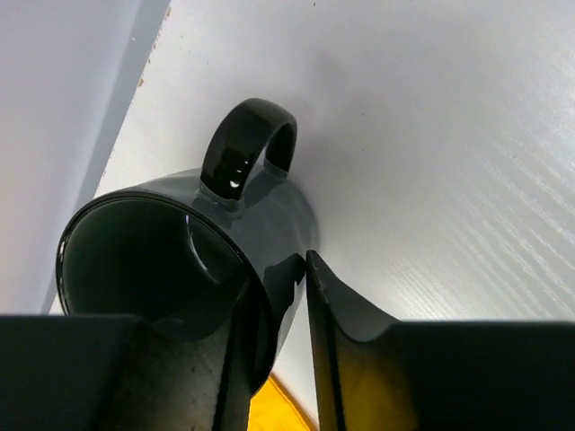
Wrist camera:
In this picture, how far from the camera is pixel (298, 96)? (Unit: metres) Roughly 0.174 m
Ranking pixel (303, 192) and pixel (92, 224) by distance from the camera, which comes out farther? Pixel (303, 192)
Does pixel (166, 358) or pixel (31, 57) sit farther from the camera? Pixel (31, 57)
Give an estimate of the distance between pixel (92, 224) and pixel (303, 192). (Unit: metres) Roughly 0.100 m
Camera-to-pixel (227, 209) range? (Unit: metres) Roughly 0.109 m
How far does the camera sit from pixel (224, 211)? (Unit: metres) Roughly 0.107 m
